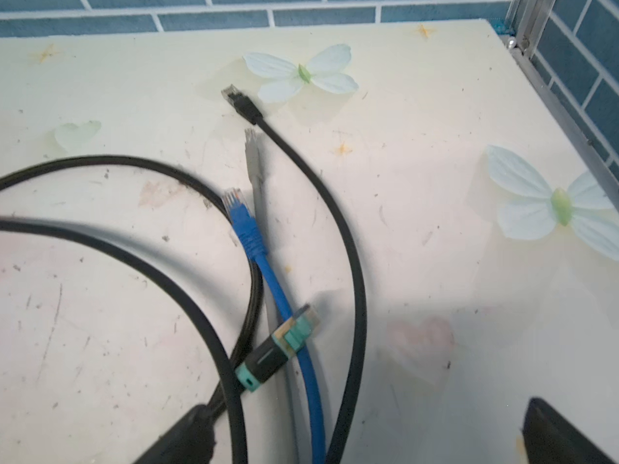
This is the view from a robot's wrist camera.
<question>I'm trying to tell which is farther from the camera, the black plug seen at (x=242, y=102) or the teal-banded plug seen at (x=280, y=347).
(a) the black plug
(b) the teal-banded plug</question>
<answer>(a)</answer>
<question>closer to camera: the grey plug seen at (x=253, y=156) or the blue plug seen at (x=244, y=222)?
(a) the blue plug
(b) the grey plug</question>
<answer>(a)</answer>
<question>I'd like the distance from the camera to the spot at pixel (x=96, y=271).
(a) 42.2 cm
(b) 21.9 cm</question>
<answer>(b)</answer>
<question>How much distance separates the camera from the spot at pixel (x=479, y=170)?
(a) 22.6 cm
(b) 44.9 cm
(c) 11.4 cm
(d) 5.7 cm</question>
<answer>(a)</answer>
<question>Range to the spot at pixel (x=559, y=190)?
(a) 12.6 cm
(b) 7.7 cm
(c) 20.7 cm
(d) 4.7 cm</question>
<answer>(c)</answer>
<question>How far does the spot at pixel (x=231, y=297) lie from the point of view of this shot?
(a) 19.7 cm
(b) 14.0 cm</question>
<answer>(a)</answer>
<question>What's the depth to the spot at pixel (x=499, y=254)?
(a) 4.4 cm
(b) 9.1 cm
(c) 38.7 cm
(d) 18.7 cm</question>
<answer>(d)</answer>
